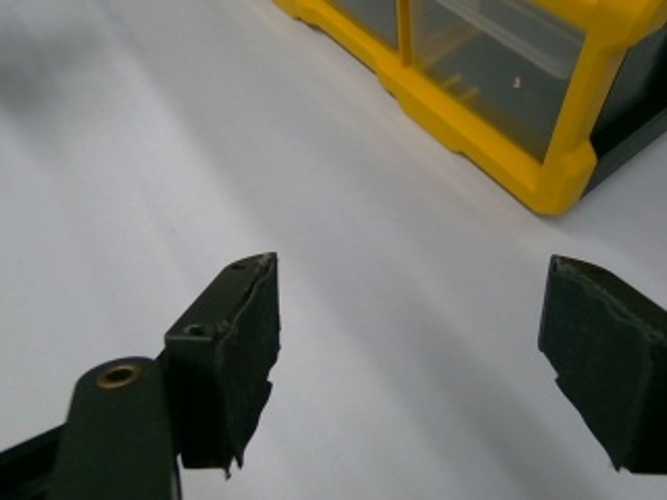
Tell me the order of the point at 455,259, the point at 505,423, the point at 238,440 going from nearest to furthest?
the point at 238,440, the point at 505,423, the point at 455,259

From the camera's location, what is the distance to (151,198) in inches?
11.97

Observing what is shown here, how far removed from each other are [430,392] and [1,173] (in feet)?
1.11

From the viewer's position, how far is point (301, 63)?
341 mm

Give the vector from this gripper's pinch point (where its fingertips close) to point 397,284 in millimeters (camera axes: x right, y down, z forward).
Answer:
(17, 12, 126)

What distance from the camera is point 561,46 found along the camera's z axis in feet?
0.54

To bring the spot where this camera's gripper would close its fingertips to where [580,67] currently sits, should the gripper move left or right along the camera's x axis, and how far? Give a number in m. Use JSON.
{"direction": "right", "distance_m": 0.075}

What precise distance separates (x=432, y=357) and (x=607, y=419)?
0.14m

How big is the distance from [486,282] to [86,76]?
36.2 cm

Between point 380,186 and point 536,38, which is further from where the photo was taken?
point 380,186

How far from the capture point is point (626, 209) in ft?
0.76

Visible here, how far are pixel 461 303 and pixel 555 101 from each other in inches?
4.06

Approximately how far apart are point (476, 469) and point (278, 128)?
0.24 meters

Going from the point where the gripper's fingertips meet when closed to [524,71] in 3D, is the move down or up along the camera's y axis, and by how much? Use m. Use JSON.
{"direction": "up", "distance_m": 0.086}

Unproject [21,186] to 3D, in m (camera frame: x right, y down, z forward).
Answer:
(-0.218, -0.045, 0.333)

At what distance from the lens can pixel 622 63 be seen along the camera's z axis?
0.523 ft

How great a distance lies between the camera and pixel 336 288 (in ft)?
0.80

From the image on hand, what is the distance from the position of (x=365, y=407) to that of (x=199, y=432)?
15.1cm

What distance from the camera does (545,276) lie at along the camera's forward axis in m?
0.22

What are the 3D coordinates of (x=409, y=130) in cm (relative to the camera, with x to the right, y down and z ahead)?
(4.9, -7.7, 28.7)

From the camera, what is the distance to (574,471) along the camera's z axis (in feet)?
0.59

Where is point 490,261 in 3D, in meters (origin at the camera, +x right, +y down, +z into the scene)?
(0.083, 0.006, 0.233)

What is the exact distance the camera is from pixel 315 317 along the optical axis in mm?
238

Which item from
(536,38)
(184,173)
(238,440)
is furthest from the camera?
(184,173)

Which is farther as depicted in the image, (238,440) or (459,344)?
(459,344)

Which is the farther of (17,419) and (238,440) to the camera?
(17,419)

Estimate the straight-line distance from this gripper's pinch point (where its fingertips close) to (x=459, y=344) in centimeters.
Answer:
11.9
